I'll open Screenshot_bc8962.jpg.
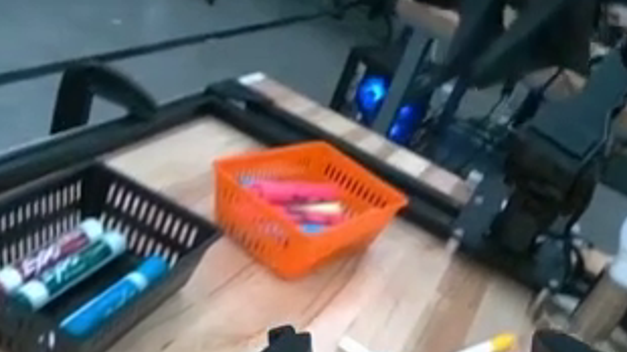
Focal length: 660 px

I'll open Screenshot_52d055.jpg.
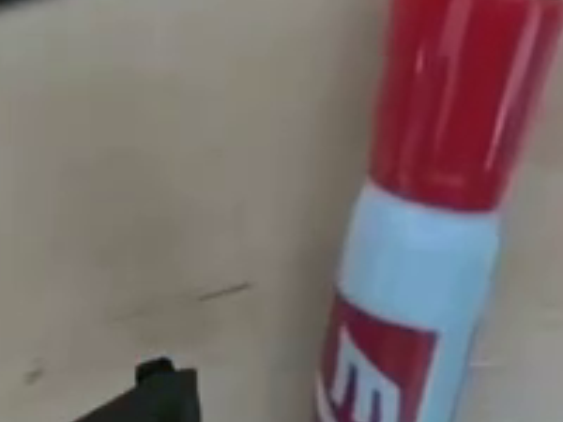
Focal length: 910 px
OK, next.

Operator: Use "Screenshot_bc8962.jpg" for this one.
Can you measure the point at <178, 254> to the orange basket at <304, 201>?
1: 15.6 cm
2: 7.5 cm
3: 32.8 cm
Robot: 1: 15.6 cm
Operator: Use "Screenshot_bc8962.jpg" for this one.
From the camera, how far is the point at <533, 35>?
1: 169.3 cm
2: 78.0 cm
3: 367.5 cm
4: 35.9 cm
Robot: 4: 35.9 cm
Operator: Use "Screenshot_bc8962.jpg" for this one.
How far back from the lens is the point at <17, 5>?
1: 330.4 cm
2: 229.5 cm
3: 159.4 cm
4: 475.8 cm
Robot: 1: 330.4 cm
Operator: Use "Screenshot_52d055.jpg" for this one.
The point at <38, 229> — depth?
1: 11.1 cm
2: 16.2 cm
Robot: 1: 11.1 cm
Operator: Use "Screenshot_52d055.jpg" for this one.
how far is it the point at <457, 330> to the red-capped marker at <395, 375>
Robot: 0.9 cm
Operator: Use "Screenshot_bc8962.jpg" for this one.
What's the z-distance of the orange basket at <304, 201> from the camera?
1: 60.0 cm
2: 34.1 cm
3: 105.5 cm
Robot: 1: 60.0 cm
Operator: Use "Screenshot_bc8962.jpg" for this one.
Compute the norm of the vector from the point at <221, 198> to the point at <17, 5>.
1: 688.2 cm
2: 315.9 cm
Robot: 2: 315.9 cm
